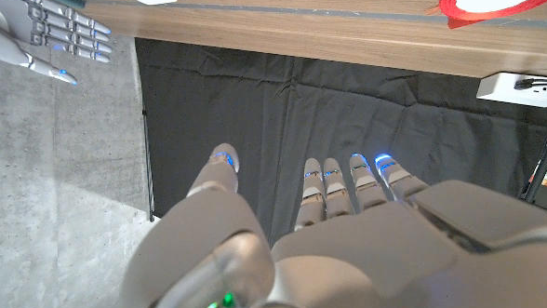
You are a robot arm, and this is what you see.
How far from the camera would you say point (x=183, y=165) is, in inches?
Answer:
42.0 inches from the camera.
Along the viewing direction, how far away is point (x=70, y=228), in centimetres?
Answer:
89.8 centimetres from the camera.
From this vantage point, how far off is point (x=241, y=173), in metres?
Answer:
It's about 0.934 metres away.
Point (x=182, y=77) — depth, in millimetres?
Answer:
Point (x=182, y=77) sits about 975 millimetres away.
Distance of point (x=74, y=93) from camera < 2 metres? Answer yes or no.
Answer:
Yes.
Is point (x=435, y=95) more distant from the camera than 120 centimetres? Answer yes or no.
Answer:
No.
